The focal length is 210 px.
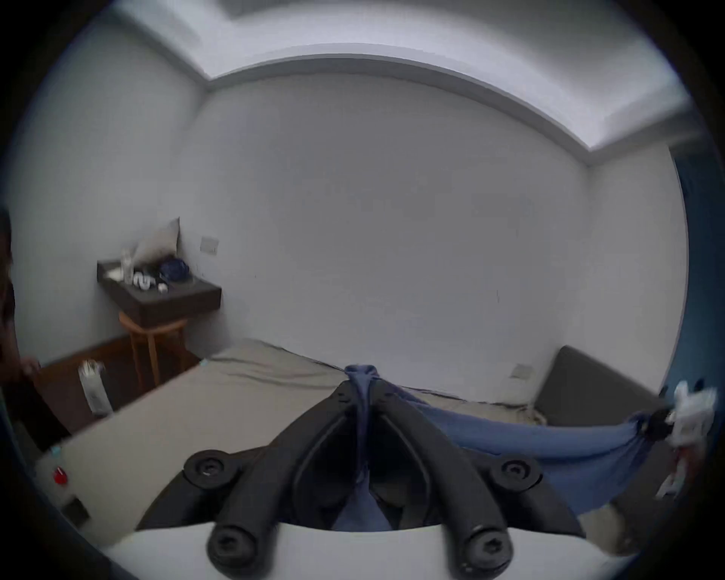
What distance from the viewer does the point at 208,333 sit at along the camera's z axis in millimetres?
1117
